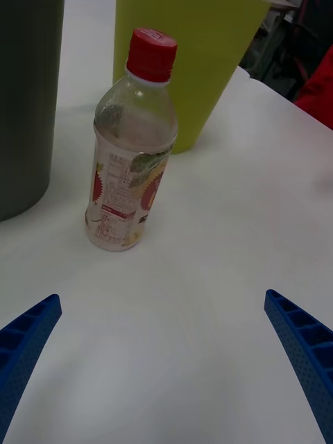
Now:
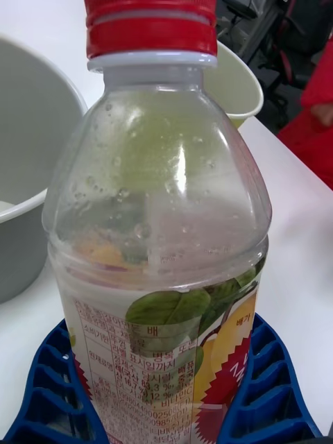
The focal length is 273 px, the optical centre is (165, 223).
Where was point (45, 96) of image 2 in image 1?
out of view
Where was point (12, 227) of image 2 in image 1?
out of view
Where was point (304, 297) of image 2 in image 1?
out of view
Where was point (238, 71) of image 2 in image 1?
out of view
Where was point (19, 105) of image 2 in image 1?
out of view
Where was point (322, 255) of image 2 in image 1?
out of view
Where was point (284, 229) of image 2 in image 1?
[320, 182]
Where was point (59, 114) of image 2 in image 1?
out of view
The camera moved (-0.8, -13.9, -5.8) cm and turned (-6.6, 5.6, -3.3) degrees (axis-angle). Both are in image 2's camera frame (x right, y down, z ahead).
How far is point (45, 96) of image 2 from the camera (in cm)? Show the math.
In image 1: out of view, so can't triangulate
Estimated depth ~ 25.9 cm
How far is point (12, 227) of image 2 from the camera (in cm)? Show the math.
In image 1: out of view, so can't triangulate
Estimated depth ~ 17.9 cm
